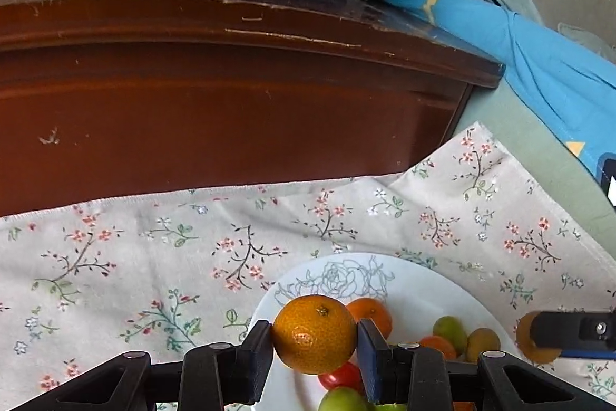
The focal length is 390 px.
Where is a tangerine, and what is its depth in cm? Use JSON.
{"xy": [315, 332], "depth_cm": 14.0}
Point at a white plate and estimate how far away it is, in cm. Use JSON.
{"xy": [417, 297], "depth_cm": 29.2}
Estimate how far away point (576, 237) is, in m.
0.289
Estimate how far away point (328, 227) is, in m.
0.335
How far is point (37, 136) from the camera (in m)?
0.207
